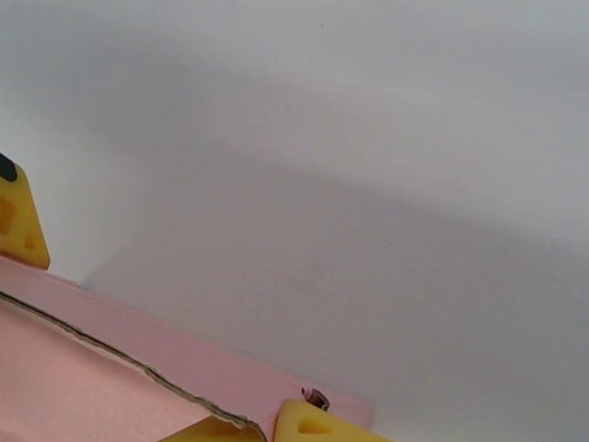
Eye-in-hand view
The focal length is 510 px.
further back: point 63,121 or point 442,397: point 63,121
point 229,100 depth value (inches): 10.7
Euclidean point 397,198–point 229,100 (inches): 4.2
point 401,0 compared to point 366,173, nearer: point 366,173
